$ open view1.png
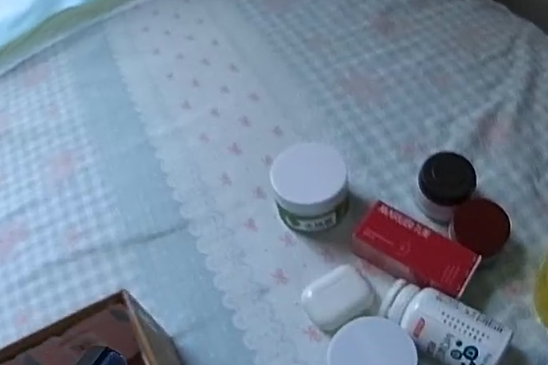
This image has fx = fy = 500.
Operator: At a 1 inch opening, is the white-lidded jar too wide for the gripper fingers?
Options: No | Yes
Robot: Yes
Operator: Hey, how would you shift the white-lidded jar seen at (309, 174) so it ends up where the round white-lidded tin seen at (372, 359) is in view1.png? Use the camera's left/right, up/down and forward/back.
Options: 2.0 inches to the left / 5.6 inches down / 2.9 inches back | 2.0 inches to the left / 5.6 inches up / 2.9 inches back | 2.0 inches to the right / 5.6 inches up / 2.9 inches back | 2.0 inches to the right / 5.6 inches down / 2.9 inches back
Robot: 2.0 inches to the right / 5.6 inches down / 2.9 inches back
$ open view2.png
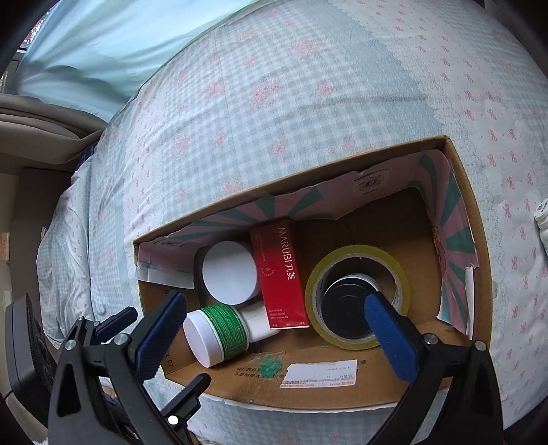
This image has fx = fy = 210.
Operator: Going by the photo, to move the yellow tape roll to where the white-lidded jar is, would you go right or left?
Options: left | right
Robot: left
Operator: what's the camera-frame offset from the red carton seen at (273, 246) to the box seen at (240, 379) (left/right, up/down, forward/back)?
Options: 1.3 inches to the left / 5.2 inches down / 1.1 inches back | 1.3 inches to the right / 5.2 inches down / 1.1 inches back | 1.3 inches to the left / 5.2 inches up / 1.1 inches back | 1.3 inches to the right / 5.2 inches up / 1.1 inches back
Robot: 1.3 inches to the left / 5.2 inches down / 1.1 inches back
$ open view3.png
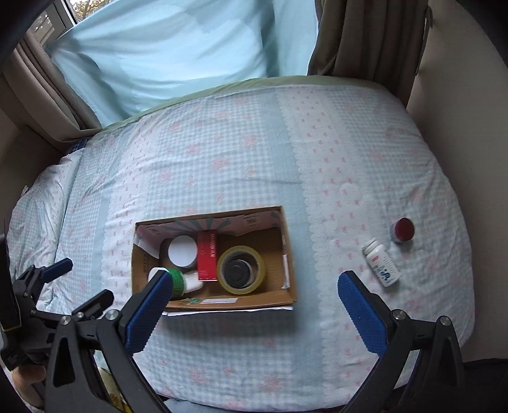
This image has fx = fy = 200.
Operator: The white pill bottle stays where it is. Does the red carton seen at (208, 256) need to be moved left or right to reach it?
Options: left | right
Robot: right
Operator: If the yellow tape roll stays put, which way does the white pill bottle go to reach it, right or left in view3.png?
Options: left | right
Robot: left
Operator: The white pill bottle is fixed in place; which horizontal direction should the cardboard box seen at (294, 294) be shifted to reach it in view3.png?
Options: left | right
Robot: right
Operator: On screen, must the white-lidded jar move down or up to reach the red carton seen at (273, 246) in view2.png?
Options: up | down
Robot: up
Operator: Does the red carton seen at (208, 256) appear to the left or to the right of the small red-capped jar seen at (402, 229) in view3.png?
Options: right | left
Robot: left
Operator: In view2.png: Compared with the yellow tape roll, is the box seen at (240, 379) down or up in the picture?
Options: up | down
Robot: down
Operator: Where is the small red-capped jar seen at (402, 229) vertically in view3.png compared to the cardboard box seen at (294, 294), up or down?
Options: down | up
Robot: up
